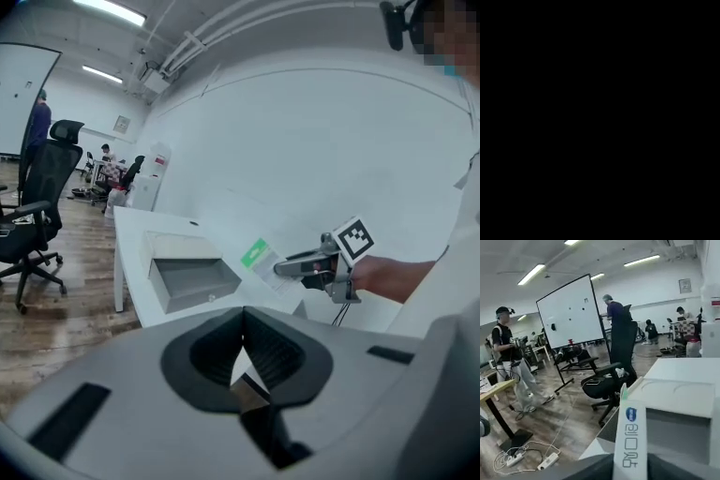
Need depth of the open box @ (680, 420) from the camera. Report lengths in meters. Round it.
0.3 m
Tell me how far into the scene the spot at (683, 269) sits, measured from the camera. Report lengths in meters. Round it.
4.2 m
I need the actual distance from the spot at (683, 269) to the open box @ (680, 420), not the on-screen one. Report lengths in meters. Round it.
5.9 m
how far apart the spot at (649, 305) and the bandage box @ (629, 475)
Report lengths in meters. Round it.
6.0 m
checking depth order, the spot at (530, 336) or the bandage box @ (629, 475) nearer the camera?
the bandage box @ (629, 475)
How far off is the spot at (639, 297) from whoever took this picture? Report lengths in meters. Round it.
5.4 m
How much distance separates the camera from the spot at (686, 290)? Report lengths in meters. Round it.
4.4 m
